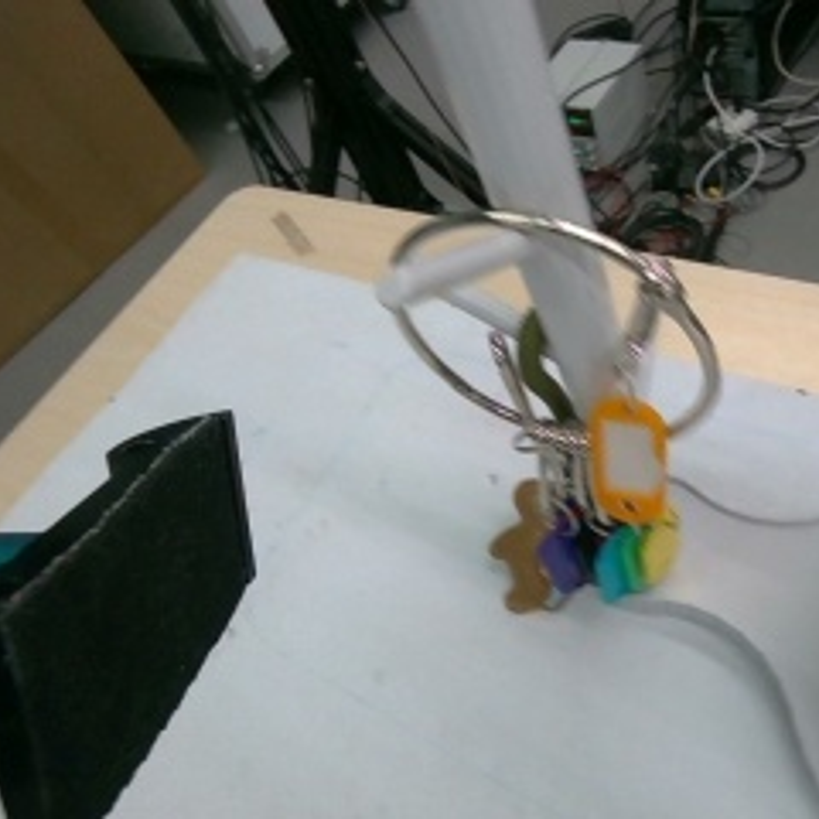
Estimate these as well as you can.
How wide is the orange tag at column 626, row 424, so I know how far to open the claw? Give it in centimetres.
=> Approx. 1.9 cm.
